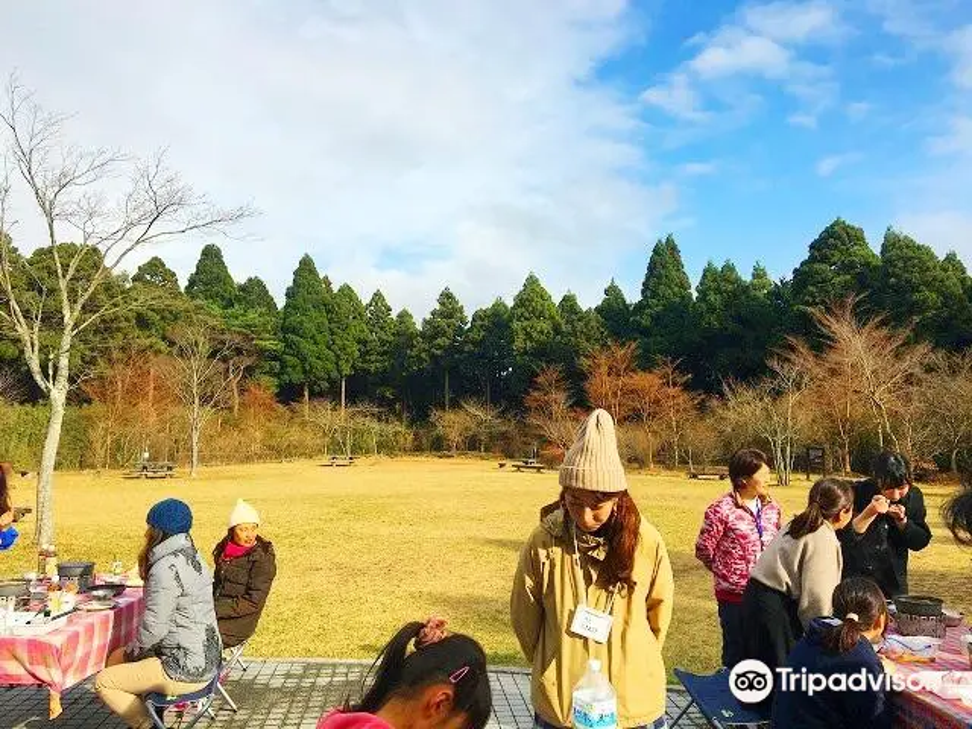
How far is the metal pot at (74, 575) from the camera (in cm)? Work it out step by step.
Edge pixels: (57, 574), (94, 574)
True size ≈ 23.3 cm
Size in the image = 94 − 57 = 37 px
Focal length ≈ 740 px
Distance = focal length × true size / size in the image = 740 × 23.3 / 37 = 466.0 cm
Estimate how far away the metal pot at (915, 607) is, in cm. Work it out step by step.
Edge pixels: (893, 603), (943, 607)
True size ≈ 23.1 cm
Size in the image = √((943 − 893)² + (607 − 603)²) = 50 px
Distance = focal length × true size / size in the image = 740 × 23.1 / 50 = 341.9 cm
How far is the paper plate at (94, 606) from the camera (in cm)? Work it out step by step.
Edge pixels: (77, 606), (114, 604)
True size ≈ 21.2 cm
Size in the image = √((114 − 77)² + (606 − 604)²) = 37 px
Distance = focal length × true size / size in the image = 740 × 21.2 / 37 = 424.0 cm
